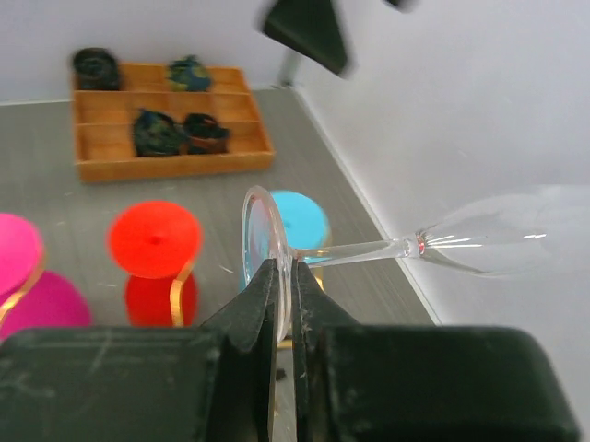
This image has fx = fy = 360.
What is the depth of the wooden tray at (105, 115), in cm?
66.7
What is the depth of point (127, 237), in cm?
30.1
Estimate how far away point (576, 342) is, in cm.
49.1
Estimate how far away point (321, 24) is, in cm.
26.8
